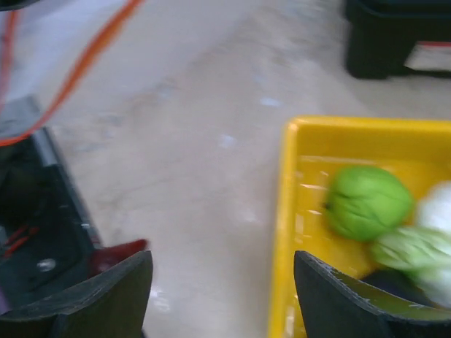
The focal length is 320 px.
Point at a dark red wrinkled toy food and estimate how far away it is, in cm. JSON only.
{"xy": [108, 255], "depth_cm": 33.2}
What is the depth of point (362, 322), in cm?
7.4
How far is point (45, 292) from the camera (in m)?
0.332
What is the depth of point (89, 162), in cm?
39.0
